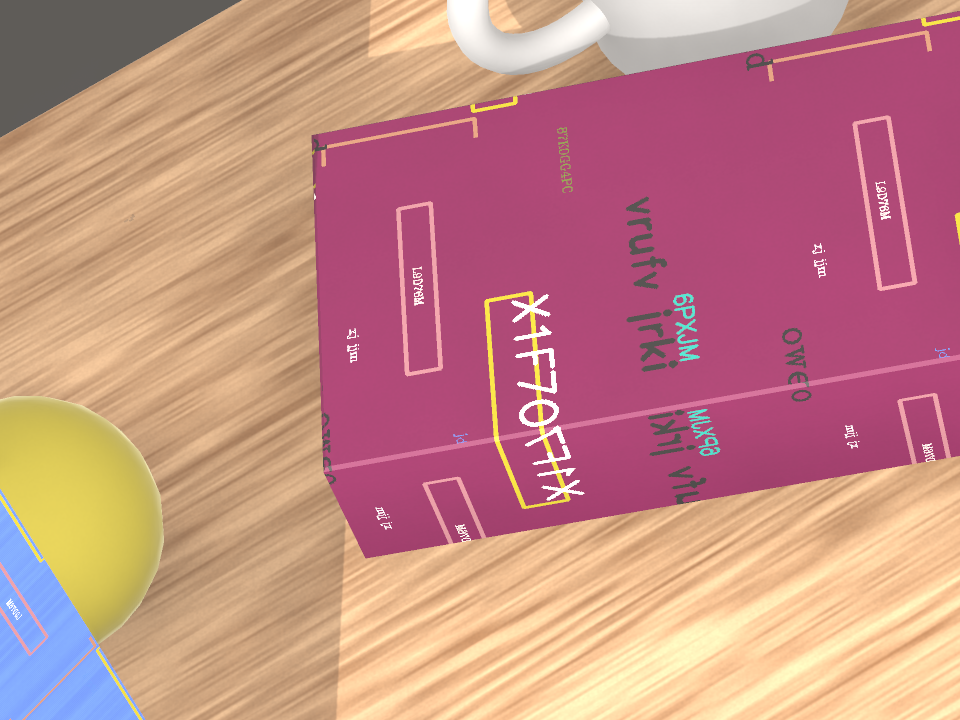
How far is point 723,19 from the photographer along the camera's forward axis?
2.754ft

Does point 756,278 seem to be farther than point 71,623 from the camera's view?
Yes

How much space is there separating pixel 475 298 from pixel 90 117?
0.157m

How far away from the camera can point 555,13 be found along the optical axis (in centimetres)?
88.9

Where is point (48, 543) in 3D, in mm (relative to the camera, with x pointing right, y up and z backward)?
(-95, -40, -770)

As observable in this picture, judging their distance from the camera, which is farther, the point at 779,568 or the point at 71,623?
the point at 779,568

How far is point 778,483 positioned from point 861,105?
0.089m

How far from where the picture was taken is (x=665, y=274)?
786mm

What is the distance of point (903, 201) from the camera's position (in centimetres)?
78.2

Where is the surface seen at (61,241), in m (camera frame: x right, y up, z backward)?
(-0.106, 0.030, -0.883)

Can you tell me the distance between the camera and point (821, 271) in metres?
0.776

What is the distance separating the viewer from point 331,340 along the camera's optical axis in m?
0.797

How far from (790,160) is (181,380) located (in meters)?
0.161

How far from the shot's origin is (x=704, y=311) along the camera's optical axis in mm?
777

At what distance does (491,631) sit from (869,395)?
0.332ft

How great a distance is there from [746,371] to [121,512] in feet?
0.467

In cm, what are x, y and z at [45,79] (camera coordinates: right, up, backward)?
(-25.6, 16.5, -206.2)

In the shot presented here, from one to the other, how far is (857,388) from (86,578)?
17.5 cm

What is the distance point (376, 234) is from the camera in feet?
2.661

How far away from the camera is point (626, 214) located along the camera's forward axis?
79.8 cm

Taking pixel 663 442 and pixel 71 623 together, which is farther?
pixel 663 442
